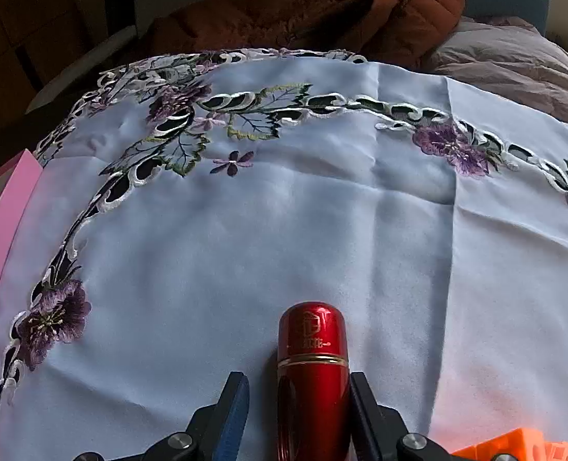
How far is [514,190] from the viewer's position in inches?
6.70

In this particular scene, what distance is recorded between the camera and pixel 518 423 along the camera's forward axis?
90 millimetres

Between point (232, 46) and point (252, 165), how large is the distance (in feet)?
1.28

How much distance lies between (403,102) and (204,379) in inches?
9.37

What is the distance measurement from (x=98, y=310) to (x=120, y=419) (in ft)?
0.19

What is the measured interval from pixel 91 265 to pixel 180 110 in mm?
152

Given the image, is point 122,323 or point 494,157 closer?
point 122,323

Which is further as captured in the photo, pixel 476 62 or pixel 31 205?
pixel 476 62

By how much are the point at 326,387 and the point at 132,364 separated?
0.284ft

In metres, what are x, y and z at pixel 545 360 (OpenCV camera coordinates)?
(0.127, 0.055, 0.105)

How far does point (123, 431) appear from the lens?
101mm

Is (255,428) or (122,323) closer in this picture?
(255,428)

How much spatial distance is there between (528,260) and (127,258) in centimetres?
22.0

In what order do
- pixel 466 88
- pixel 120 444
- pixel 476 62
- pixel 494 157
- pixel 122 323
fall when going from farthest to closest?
pixel 476 62, pixel 466 88, pixel 494 157, pixel 122 323, pixel 120 444

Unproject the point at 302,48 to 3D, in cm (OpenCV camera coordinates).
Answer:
(2.6, -30.2, 45.8)

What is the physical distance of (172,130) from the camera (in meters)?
0.23

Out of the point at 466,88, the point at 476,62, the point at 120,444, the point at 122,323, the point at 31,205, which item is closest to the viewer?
the point at 120,444

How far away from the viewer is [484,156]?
0.19 metres

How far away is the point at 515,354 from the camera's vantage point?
0.360 ft

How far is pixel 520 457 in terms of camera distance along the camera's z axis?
0.181ft

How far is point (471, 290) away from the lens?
0.13m

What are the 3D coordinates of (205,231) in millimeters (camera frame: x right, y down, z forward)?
(-41, -1, 161)

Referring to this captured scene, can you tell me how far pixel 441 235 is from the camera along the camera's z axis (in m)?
0.15
